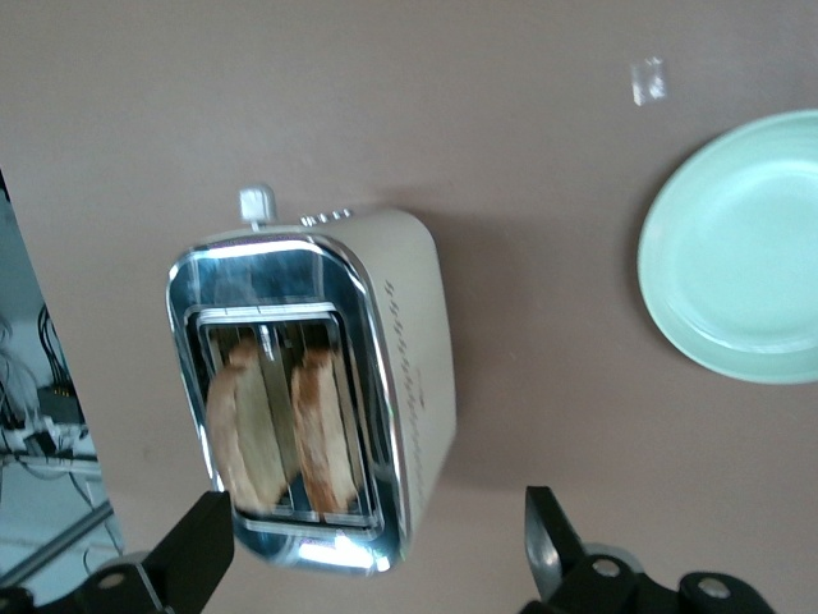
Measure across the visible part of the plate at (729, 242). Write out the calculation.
Real size ≈ 18.6 cm
Edge pixels: (727, 133), (727, 375)
Size in the image = 375 − 133 = 242 px
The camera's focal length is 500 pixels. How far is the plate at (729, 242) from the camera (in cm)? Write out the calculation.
Distance from the camera = focal length × real size ÷ size in the image = 500 × 18.6 ÷ 242 = 38.4 cm
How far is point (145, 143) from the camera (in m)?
0.51
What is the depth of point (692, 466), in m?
0.45
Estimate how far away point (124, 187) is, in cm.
52.7
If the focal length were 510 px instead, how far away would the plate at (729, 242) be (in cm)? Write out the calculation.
Distance from the camera = focal length × real size ÷ size in the image = 510 × 18.6 ÷ 242 = 39.2 cm
